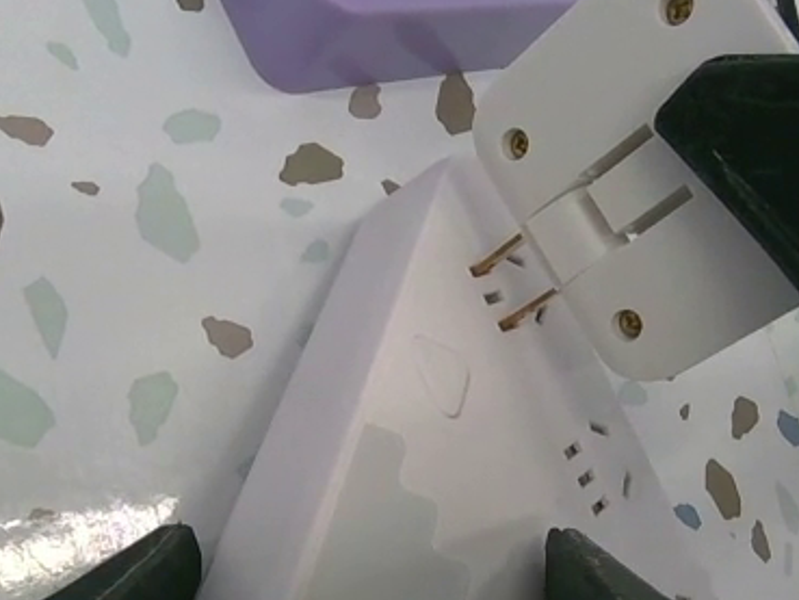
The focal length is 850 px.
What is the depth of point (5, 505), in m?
0.142
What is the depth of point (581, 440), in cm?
17.6
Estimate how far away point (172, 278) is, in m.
0.172
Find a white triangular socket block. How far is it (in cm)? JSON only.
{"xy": [403, 531], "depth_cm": 13.1}
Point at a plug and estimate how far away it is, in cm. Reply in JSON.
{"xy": [631, 183], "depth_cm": 14.9}
